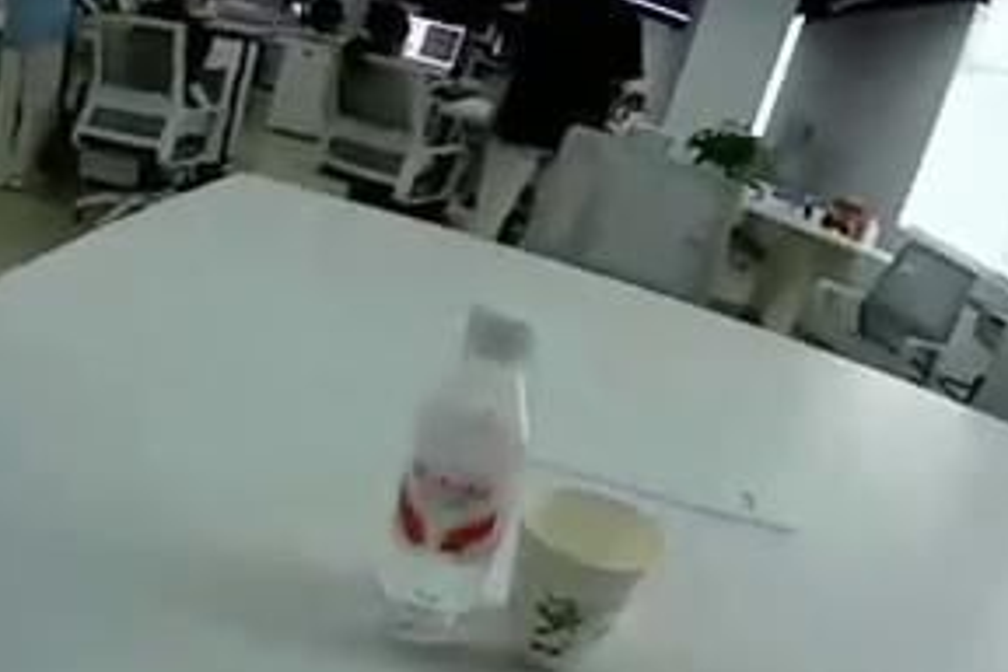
**So how far away from us is the cup at pixel (589, 547) in this picture? I need it in inches. Roughly is fine. Answer in JSON.**
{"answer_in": 14}

**What would you say the width of the bottle at pixel (467, 460) is? I need it in inches. Roughly is fine. Answer in JSON.**
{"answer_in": 2}

**What width must the gripper clear to close on the cup at pixel (589, 547)? I need it in inches. Roughly is fine. Answer in JSON.**
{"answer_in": 2}

**What's the physical length of the cup at pixel (589, 547)? I need it in inches. Roughly is fine. Answer in JSON.**
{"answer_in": 4}

